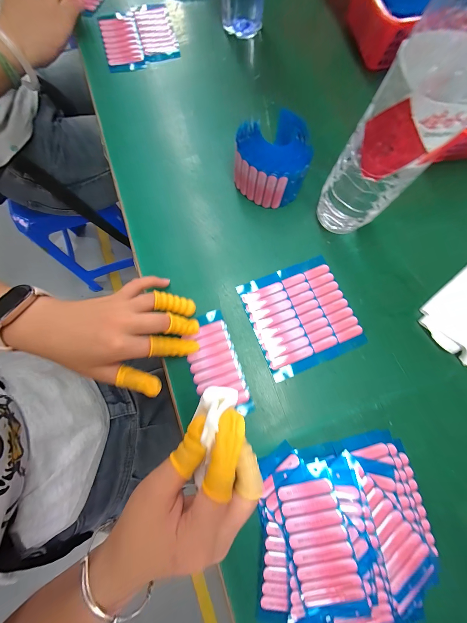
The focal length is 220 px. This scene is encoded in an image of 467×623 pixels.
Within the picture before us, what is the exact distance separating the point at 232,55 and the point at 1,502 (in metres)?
0.623

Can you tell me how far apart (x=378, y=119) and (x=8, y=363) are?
0.465m

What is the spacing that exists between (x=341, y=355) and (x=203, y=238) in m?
0.219

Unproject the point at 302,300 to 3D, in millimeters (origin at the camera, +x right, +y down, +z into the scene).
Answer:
(83, -13, 271)

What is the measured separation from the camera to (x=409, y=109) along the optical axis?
150mm

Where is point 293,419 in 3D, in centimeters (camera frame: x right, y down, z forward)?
(6.6, 11.8, 24.6)

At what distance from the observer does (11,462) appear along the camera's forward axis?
0.209 metres

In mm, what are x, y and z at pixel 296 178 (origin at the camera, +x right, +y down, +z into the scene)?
(72, -152, 255)

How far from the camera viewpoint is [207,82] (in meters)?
0.339

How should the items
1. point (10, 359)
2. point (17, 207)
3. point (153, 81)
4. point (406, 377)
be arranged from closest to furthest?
point (406, 377)
point (10, 359)
point (153, 81)
point (17, 207)

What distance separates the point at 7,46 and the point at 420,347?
64.4cm

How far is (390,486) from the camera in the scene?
0.221 meters

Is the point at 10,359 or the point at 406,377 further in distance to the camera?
the point at 10,359

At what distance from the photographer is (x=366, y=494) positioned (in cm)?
21.6

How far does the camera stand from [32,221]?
623mm

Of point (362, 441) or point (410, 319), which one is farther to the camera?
point (410, 319)

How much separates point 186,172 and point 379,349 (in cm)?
33.1

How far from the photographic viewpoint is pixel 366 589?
0.636 feet

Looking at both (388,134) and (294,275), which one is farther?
(294,275)

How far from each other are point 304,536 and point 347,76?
0.606m

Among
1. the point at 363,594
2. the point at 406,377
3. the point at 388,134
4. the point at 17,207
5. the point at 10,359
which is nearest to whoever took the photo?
the point at 388,134

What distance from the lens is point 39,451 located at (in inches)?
9.77

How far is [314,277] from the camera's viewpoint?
278mm
